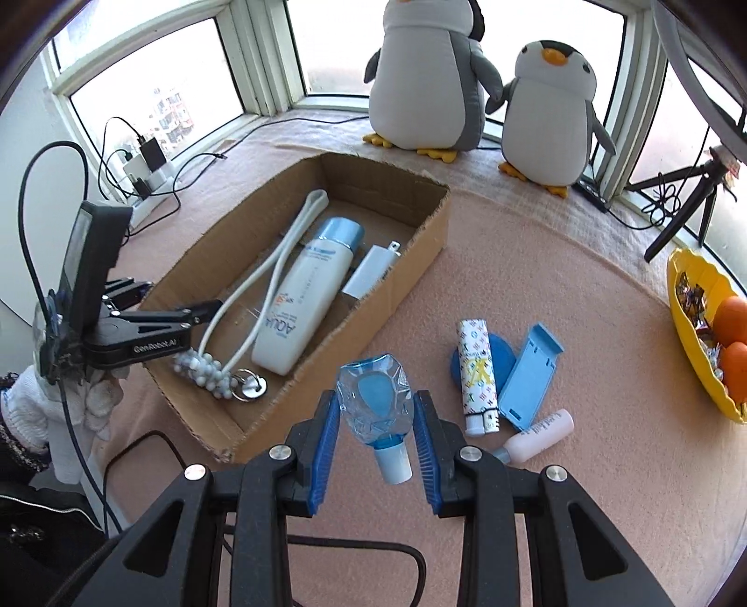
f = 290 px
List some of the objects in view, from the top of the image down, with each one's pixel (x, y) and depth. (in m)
1. cardboard box: [391, 203]; 0.272 m
2. white usb charger: [375, 265]; 0.208 m
3. white lotion bottle: [306, 294]; 0.212 m
4. blue round disc: [503, 358]; 0.194 m
5. white beaded strap: [207, 372]; 0.173 m
6. white lotion bottle: [545, 434]; 0.159 m

